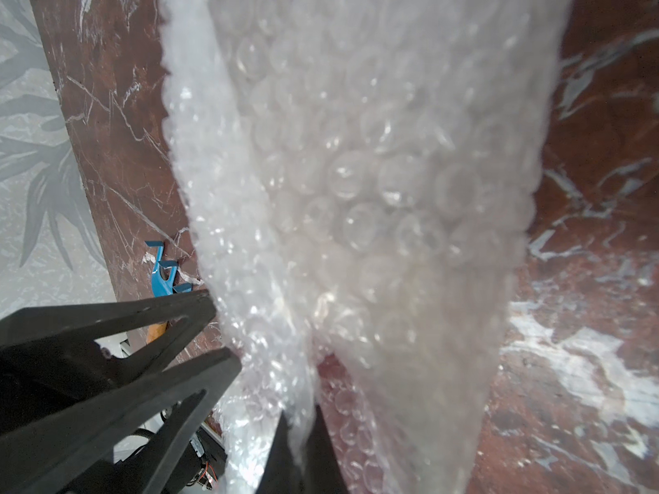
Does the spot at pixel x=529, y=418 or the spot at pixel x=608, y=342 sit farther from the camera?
the spot at pixel x=529, y=418
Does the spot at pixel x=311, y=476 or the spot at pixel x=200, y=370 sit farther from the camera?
the spot at pixel x=200, y=370
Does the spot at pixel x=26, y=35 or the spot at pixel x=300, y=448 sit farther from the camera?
the spot at pixel x=26, y=35
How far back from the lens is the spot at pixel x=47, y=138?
44.1 cm
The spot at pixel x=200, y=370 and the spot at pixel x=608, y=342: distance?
15.5 cm
